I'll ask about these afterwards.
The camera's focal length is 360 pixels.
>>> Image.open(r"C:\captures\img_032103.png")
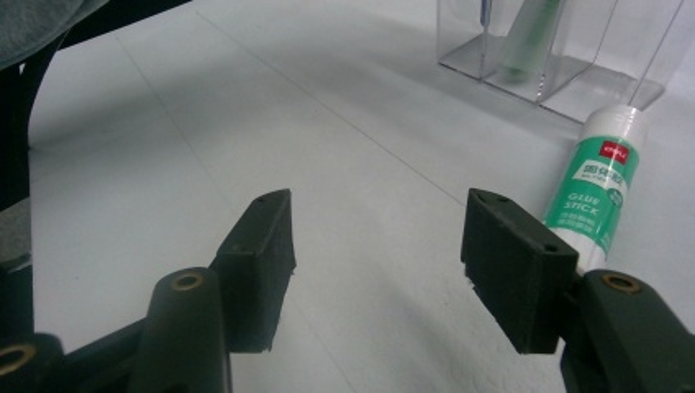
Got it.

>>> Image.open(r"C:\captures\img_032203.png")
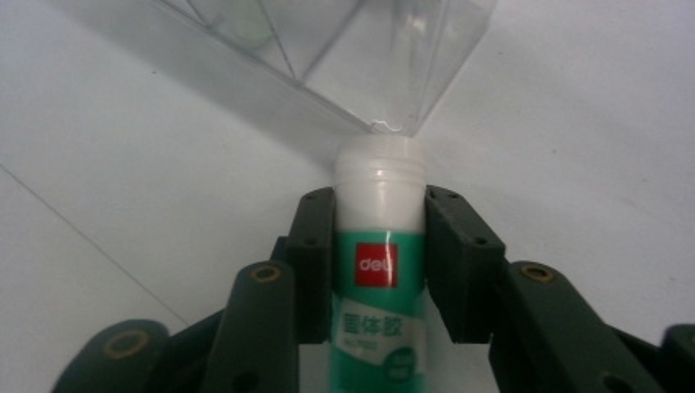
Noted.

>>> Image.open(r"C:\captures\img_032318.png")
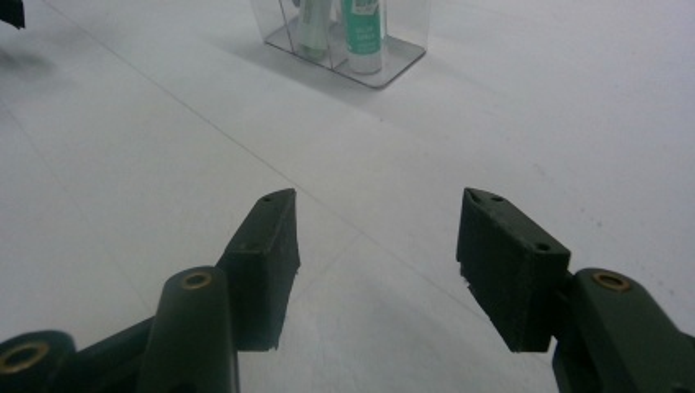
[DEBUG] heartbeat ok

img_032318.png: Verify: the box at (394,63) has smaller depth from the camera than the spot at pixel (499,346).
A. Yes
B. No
B. No
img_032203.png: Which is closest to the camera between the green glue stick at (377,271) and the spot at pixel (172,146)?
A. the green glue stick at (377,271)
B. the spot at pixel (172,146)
A. the green glue stick at (377,271)
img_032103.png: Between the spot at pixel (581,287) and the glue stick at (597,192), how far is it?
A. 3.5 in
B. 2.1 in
A. 3.5 in
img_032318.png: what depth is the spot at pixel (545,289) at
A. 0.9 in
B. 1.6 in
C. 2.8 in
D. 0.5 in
C. 2.8 in
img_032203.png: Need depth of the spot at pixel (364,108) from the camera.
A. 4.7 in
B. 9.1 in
A. 4.7 in
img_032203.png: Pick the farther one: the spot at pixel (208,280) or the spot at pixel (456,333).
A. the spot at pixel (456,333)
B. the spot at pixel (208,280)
B. the spot at pixel (208,280)
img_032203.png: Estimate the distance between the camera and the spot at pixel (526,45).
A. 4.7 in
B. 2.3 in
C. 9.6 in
A. 4.7 in
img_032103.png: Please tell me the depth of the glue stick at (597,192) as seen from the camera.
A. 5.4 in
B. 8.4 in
A. 5.4 in
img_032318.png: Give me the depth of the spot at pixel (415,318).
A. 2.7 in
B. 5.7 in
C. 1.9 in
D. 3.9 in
B. 5.7 in
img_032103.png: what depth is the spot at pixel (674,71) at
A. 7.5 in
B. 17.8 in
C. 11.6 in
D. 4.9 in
A. 7.5 in
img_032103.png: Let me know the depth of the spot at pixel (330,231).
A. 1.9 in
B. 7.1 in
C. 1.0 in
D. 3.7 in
B. 7.1 in
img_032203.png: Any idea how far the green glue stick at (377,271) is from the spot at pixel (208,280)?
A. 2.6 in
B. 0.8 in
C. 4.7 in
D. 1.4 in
A. 2.6 in
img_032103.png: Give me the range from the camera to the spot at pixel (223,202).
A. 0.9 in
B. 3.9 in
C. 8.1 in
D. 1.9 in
C. 8.1 in
